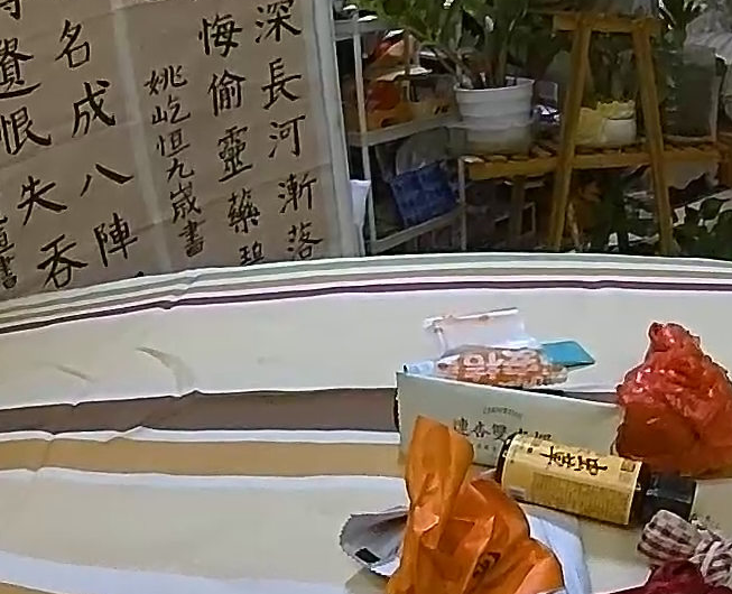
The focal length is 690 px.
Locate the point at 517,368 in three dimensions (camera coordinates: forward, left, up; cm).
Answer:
(27.8, -6.2, -2.9)

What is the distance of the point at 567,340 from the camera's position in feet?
1.122

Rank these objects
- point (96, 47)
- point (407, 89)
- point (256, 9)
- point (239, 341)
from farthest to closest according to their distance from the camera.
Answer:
1. point (407, 89)
2. point (256, 9)
3. point (96, 47)
4. point (239, 341)

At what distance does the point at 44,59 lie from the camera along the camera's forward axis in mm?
864

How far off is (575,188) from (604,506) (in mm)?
1226

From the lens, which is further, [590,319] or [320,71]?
[320,71]

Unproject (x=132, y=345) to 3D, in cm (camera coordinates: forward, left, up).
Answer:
(43.2, 15.3, -2.5)

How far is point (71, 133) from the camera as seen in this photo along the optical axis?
920mm

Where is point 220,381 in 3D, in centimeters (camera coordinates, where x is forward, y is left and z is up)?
(36.5, 7.9, -4.2)

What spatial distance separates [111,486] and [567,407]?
205mm

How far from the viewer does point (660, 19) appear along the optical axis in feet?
4.123

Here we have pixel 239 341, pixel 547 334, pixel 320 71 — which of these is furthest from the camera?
pixel 320 71

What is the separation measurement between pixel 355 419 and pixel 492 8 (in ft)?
3.723

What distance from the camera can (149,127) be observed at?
987 millimetres

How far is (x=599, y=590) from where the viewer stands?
197 millimetres

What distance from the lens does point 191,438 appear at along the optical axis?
31.9cm

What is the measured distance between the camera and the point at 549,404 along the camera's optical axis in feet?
0.813

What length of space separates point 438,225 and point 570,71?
1.738 feet

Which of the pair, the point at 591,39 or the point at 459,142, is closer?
the point at 591,39

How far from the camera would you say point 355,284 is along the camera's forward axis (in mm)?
458

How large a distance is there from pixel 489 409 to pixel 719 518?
0.097 metres

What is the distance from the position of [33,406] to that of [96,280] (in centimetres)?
65.7

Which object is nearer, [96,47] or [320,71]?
[96,47]
